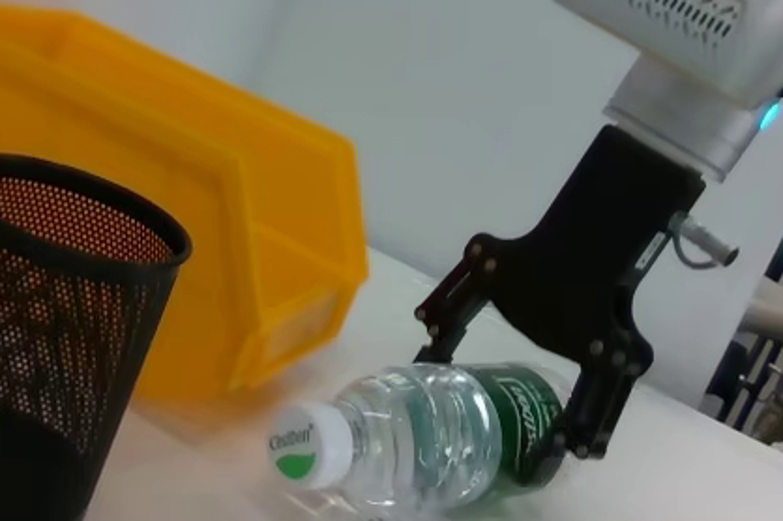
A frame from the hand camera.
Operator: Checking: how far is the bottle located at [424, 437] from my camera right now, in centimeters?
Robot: 47.3 centimeters.
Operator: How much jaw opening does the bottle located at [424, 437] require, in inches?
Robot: 2.4 inches.
